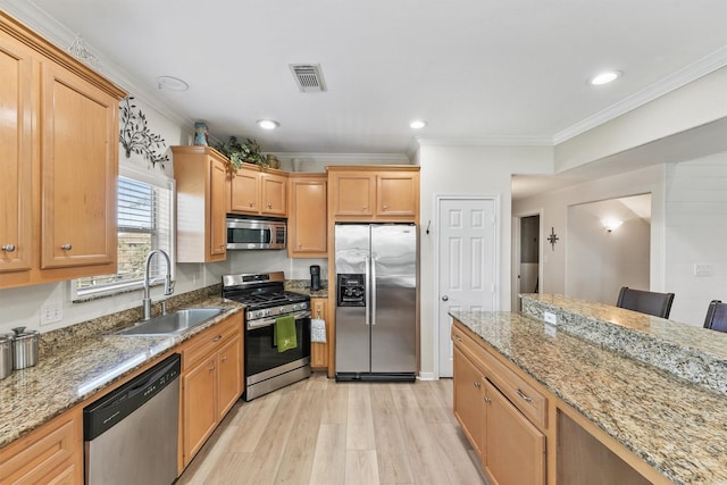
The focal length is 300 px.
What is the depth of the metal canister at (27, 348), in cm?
137.8
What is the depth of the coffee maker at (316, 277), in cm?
372.5
